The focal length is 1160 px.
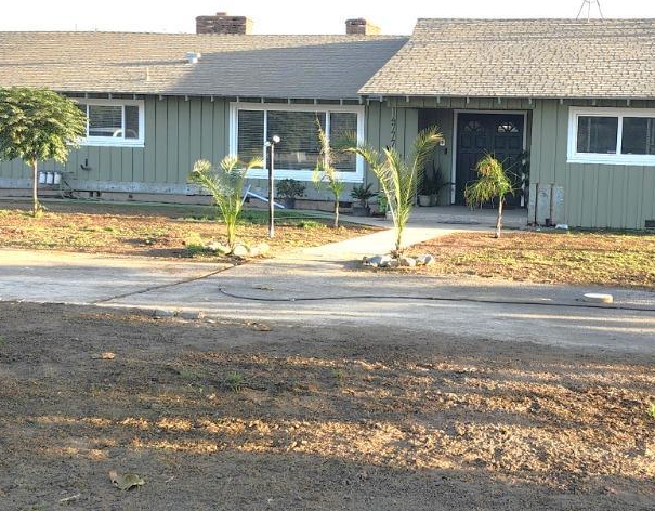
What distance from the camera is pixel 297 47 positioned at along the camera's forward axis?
27771 mm

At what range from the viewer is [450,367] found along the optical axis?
824cm

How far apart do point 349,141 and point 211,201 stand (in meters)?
3.19

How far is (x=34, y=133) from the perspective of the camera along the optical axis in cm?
1971

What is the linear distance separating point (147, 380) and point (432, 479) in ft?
8.71

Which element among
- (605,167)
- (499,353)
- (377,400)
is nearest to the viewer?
(377,400)

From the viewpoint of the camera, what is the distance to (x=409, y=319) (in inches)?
417

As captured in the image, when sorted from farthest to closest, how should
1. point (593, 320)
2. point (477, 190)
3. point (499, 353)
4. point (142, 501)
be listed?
1. point (477, 190)
2. point (593, 320)
3. point (499, 353)
4. point (142, 501)

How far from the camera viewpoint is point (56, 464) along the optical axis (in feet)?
19.7

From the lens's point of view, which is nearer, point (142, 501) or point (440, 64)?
point (142, 501)

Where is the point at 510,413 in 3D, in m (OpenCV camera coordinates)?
(1.12, 0.96, 6.99)

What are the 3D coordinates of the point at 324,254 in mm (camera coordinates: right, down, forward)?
(-27, -10, 15982)

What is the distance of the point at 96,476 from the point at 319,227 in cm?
1417

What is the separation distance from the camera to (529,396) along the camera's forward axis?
7398mm

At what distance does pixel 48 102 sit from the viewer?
787 inches

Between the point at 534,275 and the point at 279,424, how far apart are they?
7.99 meters

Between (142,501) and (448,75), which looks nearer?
(142,501)

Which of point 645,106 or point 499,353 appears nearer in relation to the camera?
point 499,353

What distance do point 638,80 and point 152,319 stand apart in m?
13.4

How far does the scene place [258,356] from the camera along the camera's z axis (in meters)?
8.61

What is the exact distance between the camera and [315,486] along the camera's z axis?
564 centimetres

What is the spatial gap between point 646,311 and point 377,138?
44.6 feet

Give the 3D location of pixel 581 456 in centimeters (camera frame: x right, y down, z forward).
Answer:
(137, 108, 611)
